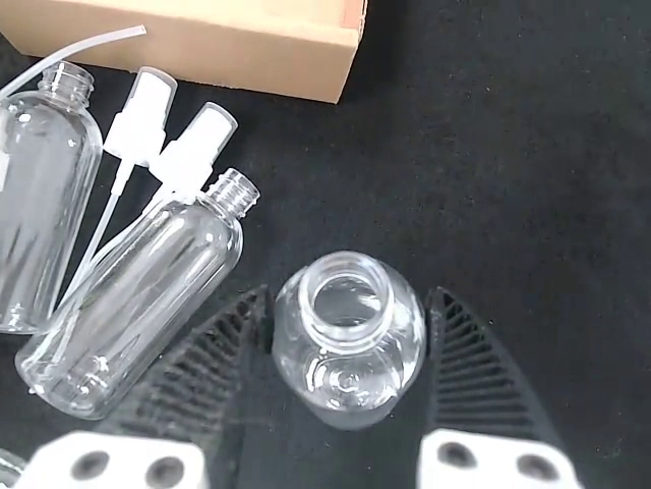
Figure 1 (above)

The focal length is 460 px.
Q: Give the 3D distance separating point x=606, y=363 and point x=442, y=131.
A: 0.140 metres
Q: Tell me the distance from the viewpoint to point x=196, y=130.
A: 0.213 metres
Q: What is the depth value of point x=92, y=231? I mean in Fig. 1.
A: 0.214 metres
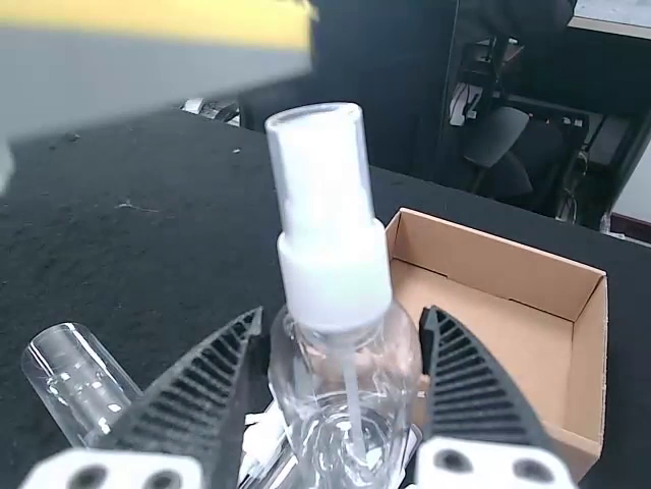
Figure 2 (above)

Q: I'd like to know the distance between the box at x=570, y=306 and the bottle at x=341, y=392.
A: 0.298 metres
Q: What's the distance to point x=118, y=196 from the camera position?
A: 0.478 metres
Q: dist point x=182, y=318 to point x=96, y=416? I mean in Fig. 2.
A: 0.091 metres
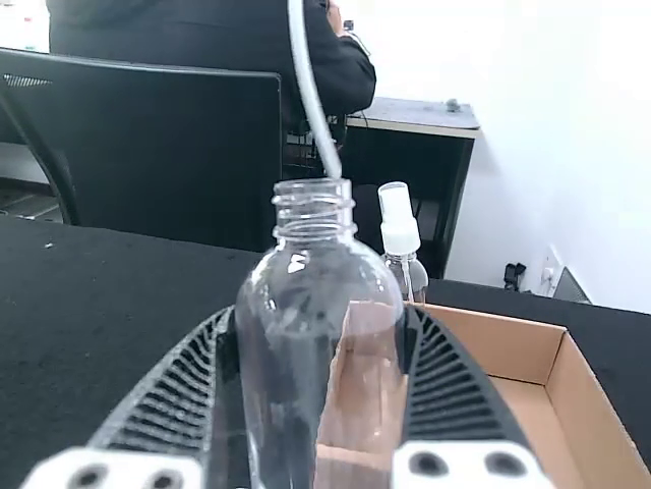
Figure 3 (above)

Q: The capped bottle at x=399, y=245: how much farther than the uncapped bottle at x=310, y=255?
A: 0.173 metres
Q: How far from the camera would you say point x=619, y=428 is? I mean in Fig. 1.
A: 0.223 metres
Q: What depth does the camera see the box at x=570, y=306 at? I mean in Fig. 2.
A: 0.354 metres
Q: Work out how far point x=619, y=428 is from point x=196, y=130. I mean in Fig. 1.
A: 0.247 metres
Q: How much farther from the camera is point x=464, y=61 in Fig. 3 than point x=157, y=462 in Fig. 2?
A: 1.563 metres
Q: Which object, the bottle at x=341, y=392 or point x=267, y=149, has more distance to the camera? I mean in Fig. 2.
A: point x=267, y=149
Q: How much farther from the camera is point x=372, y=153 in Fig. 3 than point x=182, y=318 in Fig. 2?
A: 1.401 metres
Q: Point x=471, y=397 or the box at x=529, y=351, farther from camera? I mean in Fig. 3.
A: the box at x=529, y=351
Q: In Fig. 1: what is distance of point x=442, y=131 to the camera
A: 0.240 metres
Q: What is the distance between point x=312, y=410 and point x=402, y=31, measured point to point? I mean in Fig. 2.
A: 0.697 metres
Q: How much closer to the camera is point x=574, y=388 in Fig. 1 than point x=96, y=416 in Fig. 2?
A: 0.047 metres
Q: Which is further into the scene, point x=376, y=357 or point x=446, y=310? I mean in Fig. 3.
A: point x=446, y=310
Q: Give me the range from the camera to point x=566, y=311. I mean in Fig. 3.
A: 0.445 metres
